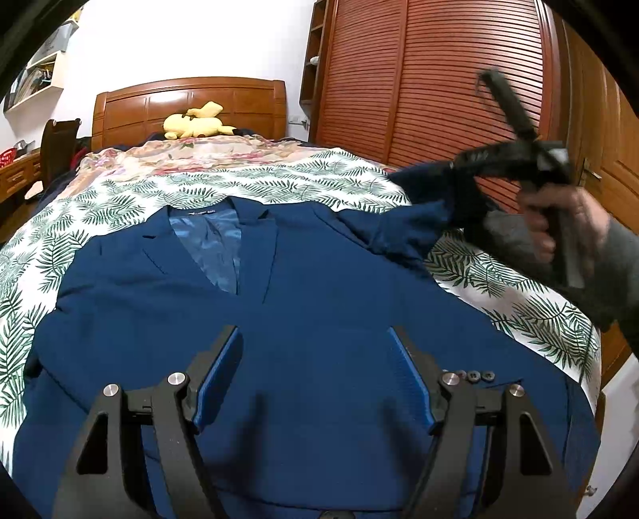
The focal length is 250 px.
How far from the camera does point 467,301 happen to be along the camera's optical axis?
0.905 feet

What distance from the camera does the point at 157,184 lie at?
21.52 inches

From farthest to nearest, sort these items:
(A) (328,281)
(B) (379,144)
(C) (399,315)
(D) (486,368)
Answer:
(B) (379,144)
(A) (328,281)
(C) (399,315)
(D) (486,368)

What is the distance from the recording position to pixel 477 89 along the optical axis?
53.7 cm

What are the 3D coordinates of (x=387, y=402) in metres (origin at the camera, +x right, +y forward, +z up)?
(0.052, 0.151, -0.094)

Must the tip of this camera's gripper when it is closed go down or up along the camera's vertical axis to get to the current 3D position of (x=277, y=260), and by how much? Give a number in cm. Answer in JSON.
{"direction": "up", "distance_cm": 4.5}

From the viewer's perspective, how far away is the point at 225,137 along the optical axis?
48.20 inches

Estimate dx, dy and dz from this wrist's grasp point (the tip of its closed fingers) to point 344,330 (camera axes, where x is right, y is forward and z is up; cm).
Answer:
(2.6, 7.8, -1.9)

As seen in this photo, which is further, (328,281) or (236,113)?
(236,113)

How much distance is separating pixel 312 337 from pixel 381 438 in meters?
0.10

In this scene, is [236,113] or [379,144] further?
[236,113]

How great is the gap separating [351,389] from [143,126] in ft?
5.72

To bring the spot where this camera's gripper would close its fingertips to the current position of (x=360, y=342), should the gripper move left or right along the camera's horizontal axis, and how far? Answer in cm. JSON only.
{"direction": "right", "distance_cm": 3.9}

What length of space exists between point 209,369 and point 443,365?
184 millimetres

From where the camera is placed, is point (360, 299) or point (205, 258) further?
point (205, 258)

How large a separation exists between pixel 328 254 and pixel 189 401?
26.5 cm

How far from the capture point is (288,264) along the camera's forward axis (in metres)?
0.29

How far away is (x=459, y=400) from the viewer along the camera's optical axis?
0.06 meters

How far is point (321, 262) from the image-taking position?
29.9 centimetres

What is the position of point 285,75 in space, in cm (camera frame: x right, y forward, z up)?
(-21.9, 144.7, 147.8)

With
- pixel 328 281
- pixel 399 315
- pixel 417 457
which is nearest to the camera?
pixel 417 457

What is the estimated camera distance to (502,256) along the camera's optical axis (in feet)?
1.23

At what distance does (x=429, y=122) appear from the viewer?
2.508ft

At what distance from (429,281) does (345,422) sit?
0.21m

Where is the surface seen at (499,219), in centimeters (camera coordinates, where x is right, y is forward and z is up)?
(36.8, 38.1, 9.8)

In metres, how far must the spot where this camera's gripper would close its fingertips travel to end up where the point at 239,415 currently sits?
0.07

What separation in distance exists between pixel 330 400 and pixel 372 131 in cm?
121.1
